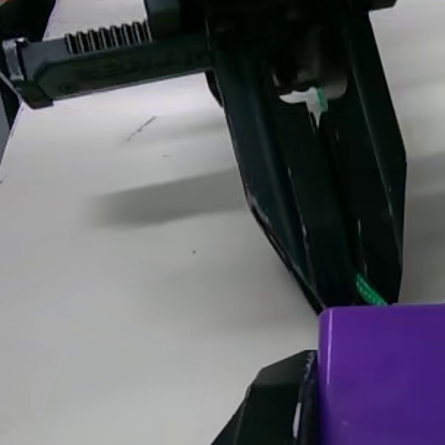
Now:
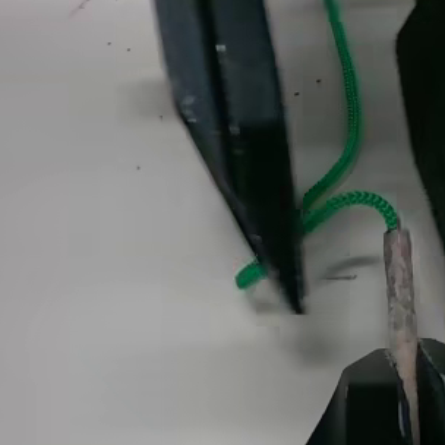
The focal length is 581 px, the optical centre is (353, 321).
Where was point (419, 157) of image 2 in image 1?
moved
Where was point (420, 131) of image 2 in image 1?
moved
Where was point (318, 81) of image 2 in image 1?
hidden
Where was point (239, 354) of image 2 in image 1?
hidden
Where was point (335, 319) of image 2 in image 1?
hidden
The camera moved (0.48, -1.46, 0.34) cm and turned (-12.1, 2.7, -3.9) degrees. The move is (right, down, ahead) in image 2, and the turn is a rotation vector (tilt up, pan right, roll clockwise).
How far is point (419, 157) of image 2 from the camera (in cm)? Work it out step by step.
Same point in image 1: it moved, so can't triangulate
Estimated depth ≈ 11.3 cm
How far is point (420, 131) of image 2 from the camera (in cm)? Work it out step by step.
Same point in image 1: it moved, so can't triangulate
Estimated depth ≈ 11.1 cm
